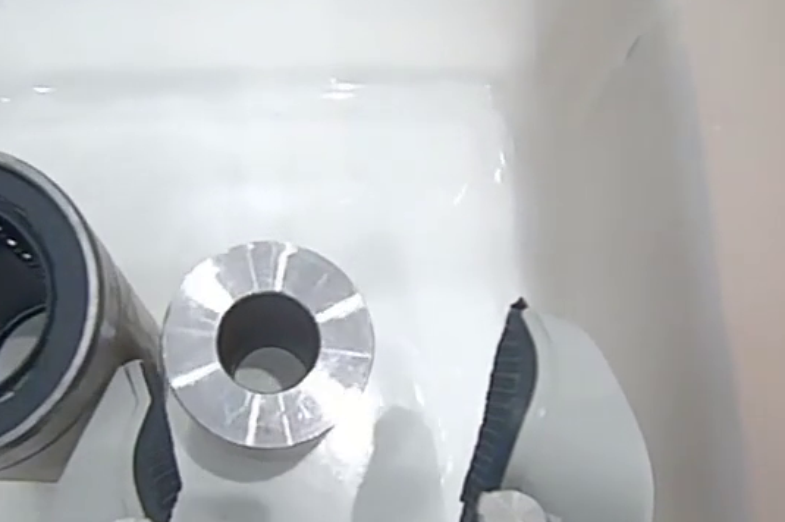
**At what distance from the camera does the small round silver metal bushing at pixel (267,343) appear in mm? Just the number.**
146

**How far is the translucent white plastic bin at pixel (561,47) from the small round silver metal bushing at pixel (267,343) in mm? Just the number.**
99

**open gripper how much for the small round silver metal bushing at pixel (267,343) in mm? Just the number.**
37

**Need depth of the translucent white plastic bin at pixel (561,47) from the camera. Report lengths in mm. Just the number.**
163

